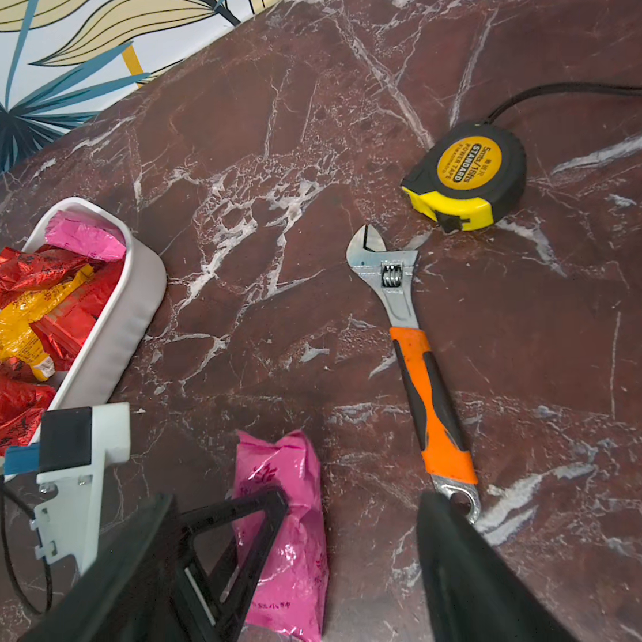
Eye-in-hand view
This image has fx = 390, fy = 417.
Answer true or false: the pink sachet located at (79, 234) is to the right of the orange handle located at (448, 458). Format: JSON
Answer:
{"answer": "false"}
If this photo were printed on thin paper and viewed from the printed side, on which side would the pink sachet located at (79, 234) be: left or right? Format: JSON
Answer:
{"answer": "left"}
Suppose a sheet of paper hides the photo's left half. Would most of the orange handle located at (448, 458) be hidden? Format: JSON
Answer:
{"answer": "no"}
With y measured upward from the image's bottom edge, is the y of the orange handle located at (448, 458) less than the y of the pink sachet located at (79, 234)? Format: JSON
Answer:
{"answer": "yes"}
